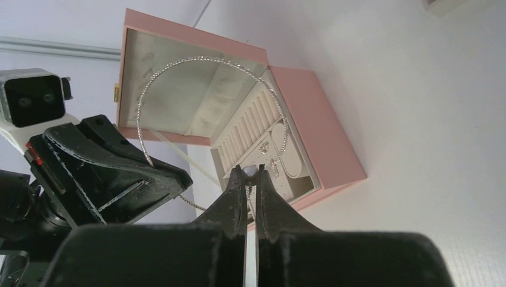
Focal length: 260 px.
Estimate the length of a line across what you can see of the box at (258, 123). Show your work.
True size ≈ 31.6 cm
Edge pixels: (119, 81), (353, 152)
Size in the image = sqrt((353 - 119)^2 + (152 - 81)^2) = 245 px
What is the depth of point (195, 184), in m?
0.835
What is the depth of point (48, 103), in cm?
22.6
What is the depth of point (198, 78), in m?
0.369
